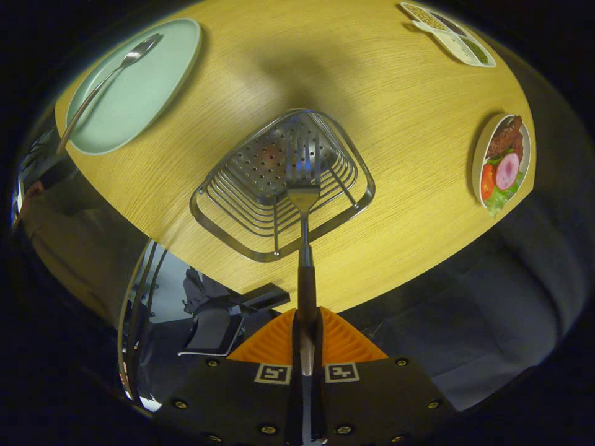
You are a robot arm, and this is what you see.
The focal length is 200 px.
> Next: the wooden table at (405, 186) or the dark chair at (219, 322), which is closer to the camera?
The wooden table.
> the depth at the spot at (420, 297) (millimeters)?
528 millimeters.
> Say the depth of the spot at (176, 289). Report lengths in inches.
48 inches.
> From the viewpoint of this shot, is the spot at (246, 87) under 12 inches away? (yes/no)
Yes.
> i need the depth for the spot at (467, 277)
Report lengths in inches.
17 inches.
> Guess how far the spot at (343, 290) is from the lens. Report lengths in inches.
15 inches.
